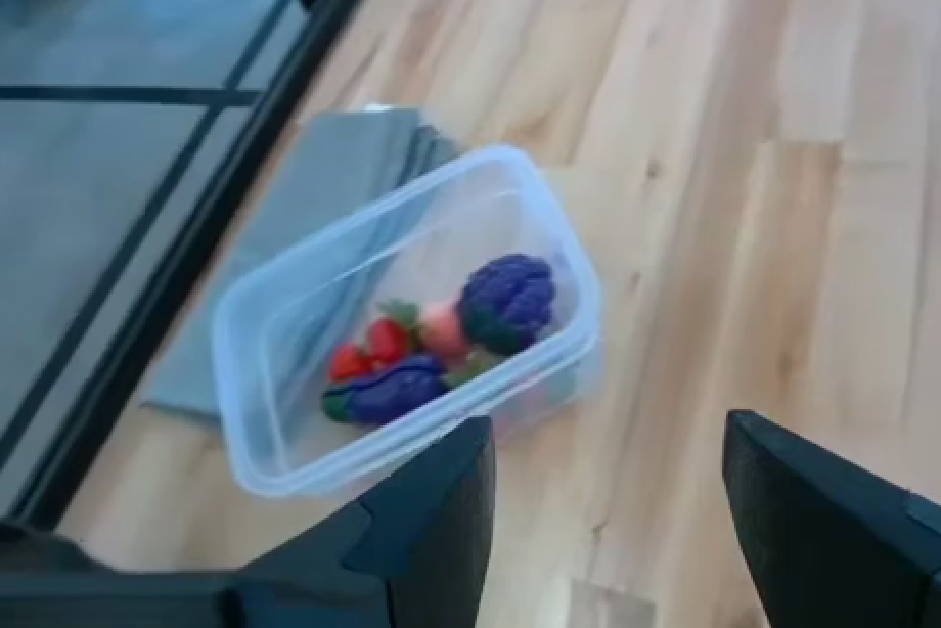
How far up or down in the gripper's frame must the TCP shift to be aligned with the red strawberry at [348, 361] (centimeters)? It's 8.6cm down.
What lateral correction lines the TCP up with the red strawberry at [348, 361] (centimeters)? Something like 11.9cm to the left.
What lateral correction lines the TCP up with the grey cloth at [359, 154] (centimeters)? Something like 14.0cm to the left.
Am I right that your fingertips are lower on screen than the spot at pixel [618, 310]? Yes.
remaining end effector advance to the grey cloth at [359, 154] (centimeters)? That'd be 37.4cm.
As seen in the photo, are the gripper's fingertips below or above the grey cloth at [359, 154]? The gripper's fingertips appear below the grey cloth at [359, 154] in the photo.
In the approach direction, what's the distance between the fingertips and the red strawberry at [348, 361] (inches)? Estimated 9.4in.
